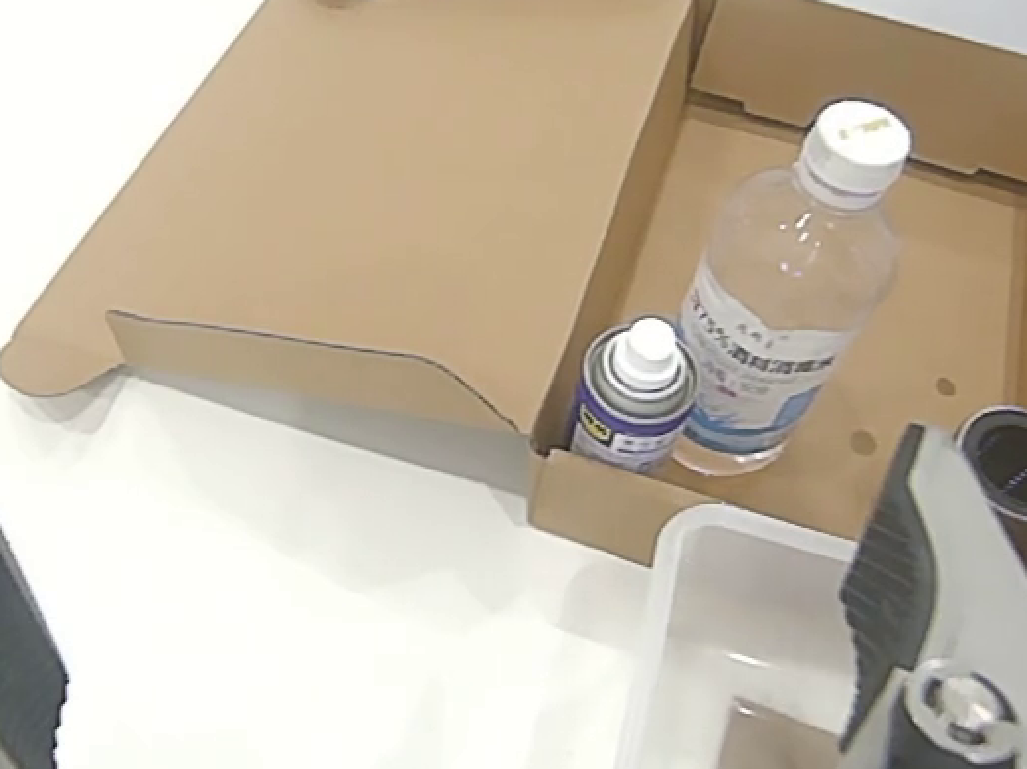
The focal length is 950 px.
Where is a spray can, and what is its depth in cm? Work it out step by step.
Location: (636, 384)
Endpoints: (581, 380), (691, 404)
Apparent size = √((691 - 581)² + (404 - 380)²) = 113 px
True size ≈ 4.1 cm
Depth = focal length × true size / apparent size = 950 × 4.1 / 113 = 34.5 cm
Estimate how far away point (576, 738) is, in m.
0.374
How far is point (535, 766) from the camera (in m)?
0.369
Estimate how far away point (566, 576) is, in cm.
40.9
